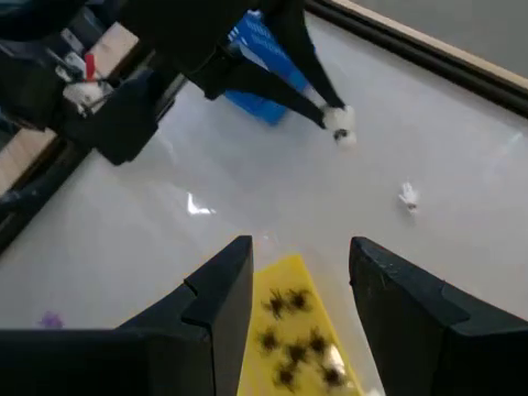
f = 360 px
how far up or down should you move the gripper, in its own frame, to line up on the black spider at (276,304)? down 19.9 cm
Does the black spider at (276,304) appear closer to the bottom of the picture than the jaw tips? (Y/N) Y
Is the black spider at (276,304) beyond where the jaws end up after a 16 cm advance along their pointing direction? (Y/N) Y
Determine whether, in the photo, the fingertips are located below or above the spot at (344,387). above
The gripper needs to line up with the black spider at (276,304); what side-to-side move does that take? left 1.0 cm
